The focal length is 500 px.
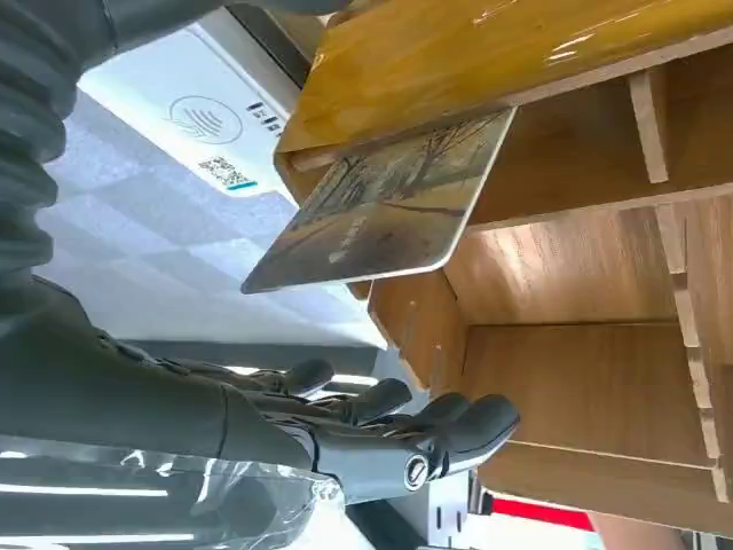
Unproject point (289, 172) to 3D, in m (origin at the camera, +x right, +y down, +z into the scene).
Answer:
(-0.024, -0.031, 0.154)

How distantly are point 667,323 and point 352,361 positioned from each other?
3.273m

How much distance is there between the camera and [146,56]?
18.2 cm

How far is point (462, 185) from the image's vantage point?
0.311 ft

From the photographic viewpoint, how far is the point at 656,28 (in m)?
0.090

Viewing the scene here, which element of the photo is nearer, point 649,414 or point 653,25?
point 653,25

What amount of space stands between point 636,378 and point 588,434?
28mm

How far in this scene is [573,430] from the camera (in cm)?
18.2

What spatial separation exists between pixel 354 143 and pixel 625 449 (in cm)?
13.9

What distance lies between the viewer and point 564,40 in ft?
0.337

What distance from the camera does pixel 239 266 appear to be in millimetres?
2653

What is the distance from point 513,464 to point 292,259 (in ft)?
0.526

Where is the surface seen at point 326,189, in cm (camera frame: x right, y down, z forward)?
(-1.0, -2.2, 13.1)

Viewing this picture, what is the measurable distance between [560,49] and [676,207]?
44 mm

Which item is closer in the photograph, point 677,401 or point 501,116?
point 501,116

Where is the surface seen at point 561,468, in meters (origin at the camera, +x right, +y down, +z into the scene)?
(0.082, 0.081, 0.204)

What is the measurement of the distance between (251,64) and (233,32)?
0.45 inches

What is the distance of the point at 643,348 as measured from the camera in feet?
0.602

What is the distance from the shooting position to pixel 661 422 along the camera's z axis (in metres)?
0.167

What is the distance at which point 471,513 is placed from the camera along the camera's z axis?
4.442 ft
